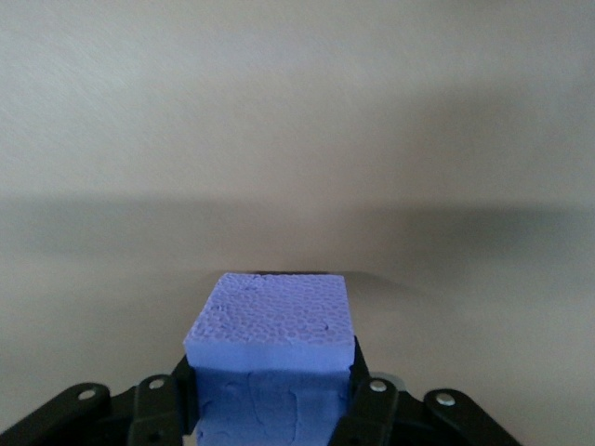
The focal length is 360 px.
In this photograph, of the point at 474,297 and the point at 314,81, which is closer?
the point at 314,81

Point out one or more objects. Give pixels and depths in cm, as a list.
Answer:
- purple block (270,358): 11.7 cm

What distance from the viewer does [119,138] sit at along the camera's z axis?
0.175 metres

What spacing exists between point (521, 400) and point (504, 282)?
0.244ft

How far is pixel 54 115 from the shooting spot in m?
0.172

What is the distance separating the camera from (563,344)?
0.200m

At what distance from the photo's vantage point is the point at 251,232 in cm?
18.5

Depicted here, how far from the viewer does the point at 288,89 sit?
0.171 metres

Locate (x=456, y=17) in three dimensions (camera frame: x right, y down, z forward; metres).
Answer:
(0.072, -0.098, 0.166)

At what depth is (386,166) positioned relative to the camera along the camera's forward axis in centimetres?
17.9

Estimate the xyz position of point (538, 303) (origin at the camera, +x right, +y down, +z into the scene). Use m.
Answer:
(0.130, 0.042, 0.195)

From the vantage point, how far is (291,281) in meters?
0.165

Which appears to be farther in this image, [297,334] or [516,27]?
[516,27]

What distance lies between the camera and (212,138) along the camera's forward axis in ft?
0.576

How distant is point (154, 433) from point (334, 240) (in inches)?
4.74

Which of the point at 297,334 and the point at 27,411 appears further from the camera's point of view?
the point at 27,411

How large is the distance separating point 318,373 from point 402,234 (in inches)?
3.69

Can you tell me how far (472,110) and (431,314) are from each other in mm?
107
